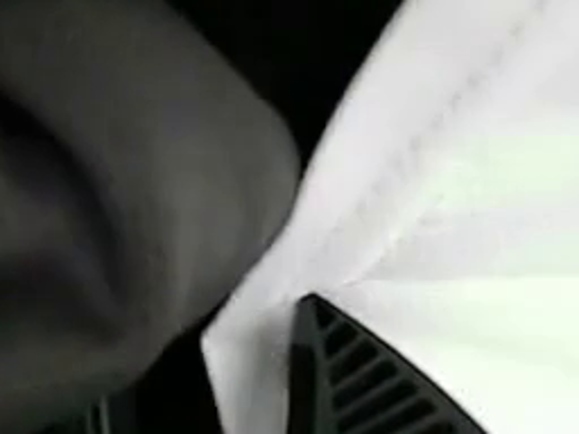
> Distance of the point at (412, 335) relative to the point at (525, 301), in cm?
approx 1.8cm
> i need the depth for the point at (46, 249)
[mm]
Around 95mm.
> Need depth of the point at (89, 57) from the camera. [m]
It's about 0.094m away.
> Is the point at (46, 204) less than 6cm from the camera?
no
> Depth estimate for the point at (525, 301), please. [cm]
About 14.7cm from the camera.
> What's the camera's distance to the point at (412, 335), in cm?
I'd estimate 14.1cm.
